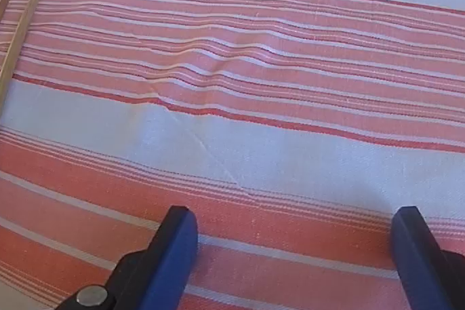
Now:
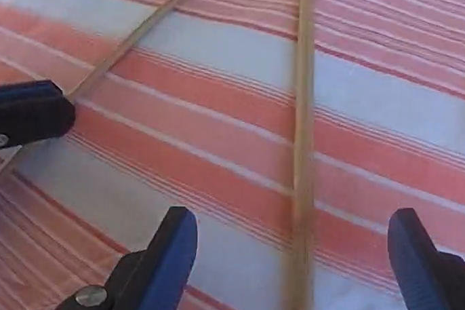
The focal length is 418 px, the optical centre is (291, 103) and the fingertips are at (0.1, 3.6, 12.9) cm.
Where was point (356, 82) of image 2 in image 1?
[39, 103]
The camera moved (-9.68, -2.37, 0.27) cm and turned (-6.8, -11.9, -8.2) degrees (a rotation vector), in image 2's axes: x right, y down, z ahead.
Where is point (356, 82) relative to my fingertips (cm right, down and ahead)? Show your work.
Match in image 1: (39, 103)
Lens distortion: too large to triangulate
Depth by eye: about 16.8 cm
Right of the camera = (x - centre x) * depth / focal length = (356 - 291) * 16.8 / 418 = 2.6 cm
Down from the camera = (y - centre y) * depth / focal length = (82 - 103) * 16.8 / 418 = -0.8 cm
Offset = (right, down, depth) - fingertips = (2.6, -0.8, 16.8) - (0.1, 3.6, 12.9) = (2.5, -4.4, 3.9) cm
Between the fingers? no
